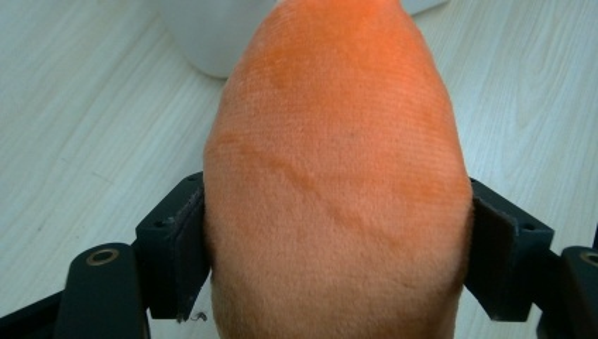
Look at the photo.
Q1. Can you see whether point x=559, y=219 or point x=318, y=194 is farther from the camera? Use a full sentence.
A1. Between point x=318, y=194 and point x=559, y=219, the one that lies farther from the camera is point x=559, y=219.

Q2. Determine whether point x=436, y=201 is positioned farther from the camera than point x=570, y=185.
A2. no

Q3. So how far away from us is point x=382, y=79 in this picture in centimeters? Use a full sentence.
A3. Measured from the camera, point x=382, y=79 is 6.8 centimetres away.

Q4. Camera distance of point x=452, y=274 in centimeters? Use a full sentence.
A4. From where the picture was taken, point x=452, y=274 is about 6.9 centimetres away.

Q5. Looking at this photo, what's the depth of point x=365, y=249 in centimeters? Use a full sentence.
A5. In camera coordinates, point x=365, y=249 has a depth of 6.3 centimetres.

